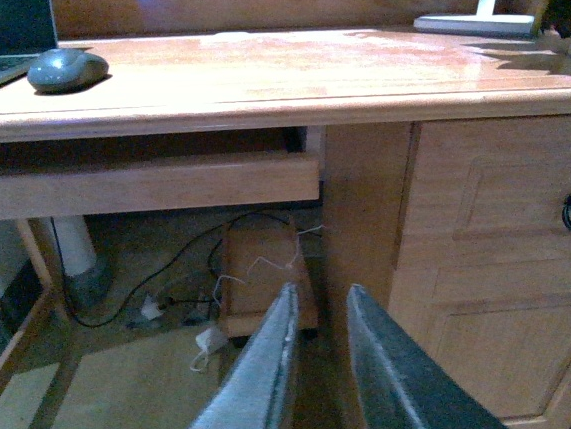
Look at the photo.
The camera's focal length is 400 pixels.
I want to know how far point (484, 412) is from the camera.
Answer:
That's 6.2 centimeters.
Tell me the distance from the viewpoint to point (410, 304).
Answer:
It's 52.5 centimeters away.
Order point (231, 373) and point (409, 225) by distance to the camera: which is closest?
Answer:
Point (231, 373) is in front.
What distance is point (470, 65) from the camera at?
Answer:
The camera is 47.5 centimeters from point (470, 65).
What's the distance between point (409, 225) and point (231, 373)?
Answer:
About 41.3 centimeters apart.
